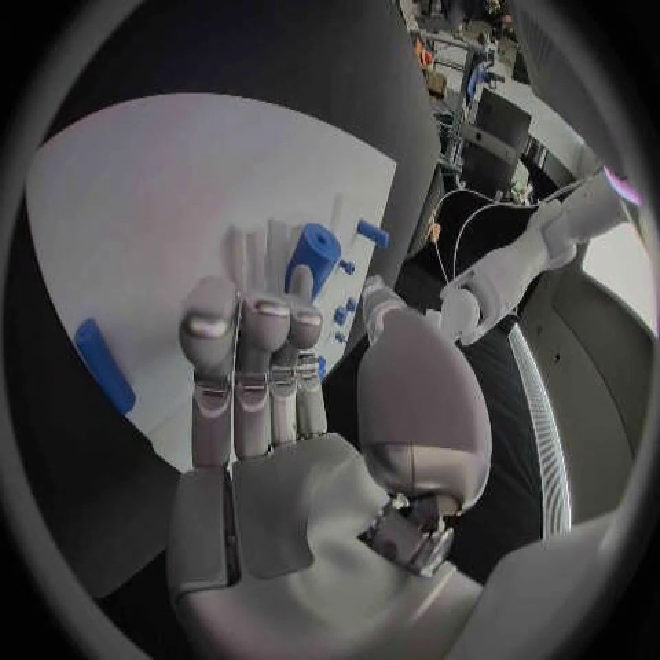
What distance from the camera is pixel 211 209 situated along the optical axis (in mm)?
88

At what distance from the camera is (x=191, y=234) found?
0.086 meters

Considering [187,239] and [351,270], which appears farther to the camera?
[351,270]

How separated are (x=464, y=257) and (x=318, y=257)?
3053 mm

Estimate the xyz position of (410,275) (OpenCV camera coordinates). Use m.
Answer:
(1.157, -0.586, 2.318)

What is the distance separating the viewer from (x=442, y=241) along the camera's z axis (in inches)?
93.02

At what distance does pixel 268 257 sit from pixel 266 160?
0.062m

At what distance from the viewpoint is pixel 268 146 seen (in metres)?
0.095

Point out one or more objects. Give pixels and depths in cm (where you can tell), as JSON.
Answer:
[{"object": "cylinder", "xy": [312, 257], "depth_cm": 12.5}, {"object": "separate blue bar", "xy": [105, 366]}]

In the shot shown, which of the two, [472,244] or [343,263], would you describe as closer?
[343,263]

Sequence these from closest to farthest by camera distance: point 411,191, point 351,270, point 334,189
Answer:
point 334,189 → point 351,270 → point 411,191

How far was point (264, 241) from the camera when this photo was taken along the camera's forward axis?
0.437 feet

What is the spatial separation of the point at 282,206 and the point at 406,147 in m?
0.283

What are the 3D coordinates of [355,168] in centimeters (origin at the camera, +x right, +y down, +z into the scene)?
(3.4, -14.3, 17.4)

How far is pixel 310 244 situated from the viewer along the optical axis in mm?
122

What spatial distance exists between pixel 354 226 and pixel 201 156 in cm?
19.5

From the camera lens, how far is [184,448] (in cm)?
14.9

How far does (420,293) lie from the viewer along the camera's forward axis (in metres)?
2.084
